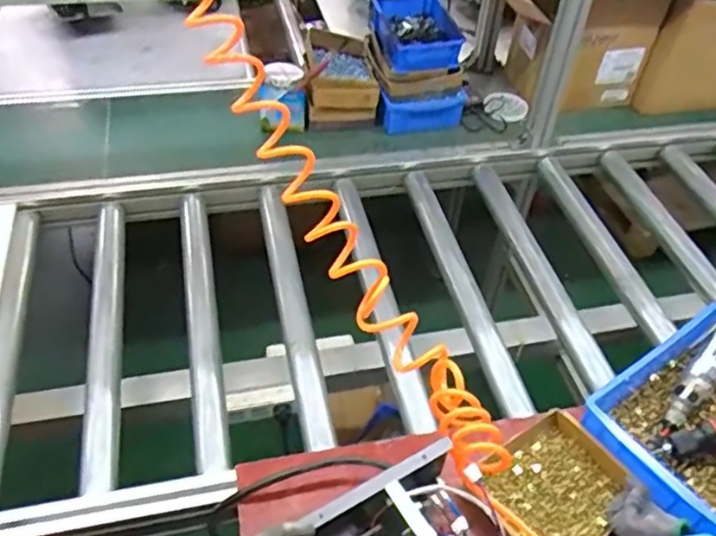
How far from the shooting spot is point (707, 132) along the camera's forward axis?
1508 millimetres

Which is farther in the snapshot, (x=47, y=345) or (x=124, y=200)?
(x=47, y=345)

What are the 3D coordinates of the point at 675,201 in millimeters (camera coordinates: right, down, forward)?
(1135, -239, 2361)

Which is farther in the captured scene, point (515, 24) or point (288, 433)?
point (515, 24)

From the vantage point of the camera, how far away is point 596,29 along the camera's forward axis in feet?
4.538

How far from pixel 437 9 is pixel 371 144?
0.330 m

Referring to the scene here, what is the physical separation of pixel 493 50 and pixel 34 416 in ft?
4.178

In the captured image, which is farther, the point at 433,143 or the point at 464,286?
the point at 433,143

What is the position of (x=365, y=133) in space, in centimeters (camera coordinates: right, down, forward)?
(1.5, -28.2, 138.7)

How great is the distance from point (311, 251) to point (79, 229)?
48.2cm

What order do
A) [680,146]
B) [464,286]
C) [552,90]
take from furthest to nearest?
1. [680,146]
2. [552,90]
3. [464,286]

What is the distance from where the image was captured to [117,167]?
4.604 feet

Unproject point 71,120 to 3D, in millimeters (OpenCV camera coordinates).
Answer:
(-626, -322, 1444)

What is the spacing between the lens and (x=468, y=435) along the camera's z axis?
28.22 inches

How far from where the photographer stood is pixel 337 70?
1.410 metres

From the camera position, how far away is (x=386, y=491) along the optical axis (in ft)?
2.154

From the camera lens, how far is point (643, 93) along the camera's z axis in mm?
1498

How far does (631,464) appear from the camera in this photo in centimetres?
78.4

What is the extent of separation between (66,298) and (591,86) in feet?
4.210

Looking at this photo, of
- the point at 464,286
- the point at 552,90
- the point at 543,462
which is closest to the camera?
the point at 543,462

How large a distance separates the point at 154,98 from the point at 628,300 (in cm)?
106.9

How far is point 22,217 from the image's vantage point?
3.891 ft

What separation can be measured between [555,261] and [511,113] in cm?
102.9
